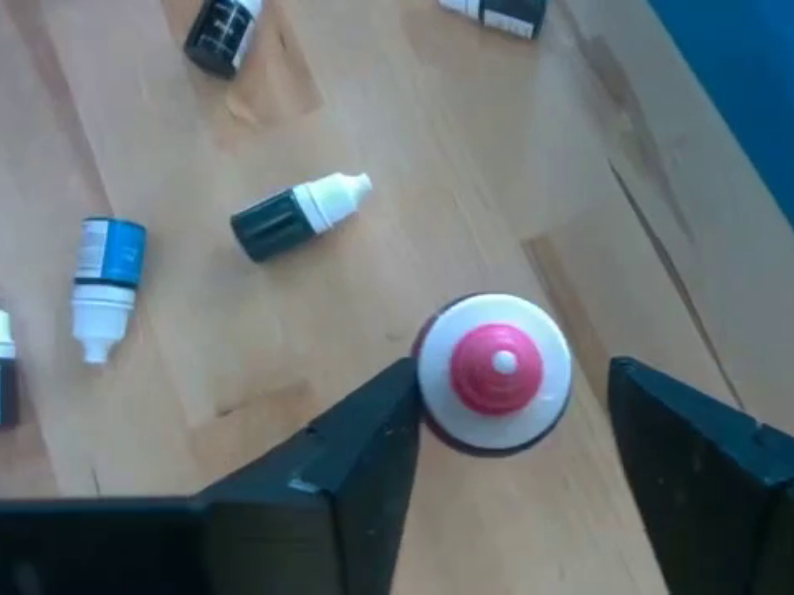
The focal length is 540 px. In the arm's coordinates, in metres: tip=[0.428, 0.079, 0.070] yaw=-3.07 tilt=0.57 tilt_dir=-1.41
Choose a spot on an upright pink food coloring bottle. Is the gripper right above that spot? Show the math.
Upright pink food coloring bottle: at (492, 371)
Where the gripper would land: (529, 388)
Offset right in the image ≈ -0.008 m
Offset up in the image ≈ 0.003 m
Image right, in the arm's axes = (cos(yaw), sin(yaw)) = (cos(-3.07), sin(-3.07)) = (-0.997, -0.072)
Image up, in the arm's axes = (-sin(yaw), cos(yaw)) = (0.072, -0.997)
Move = offset right × image right + offset up × image up = -0.008 × (-0.997, -0.072) + 0.003 × (0.072, -0.997) = (0.008, -0.002) m
Target = tip + move = (0.428, 0.079) + (0.008, -0.002) = (0.436, 0.077) m
Length of the move = √(0.008² + (-0.002)²) = 0.008 m
Lined up (within 0.02 m)? 0.008 < 0.02, so yes
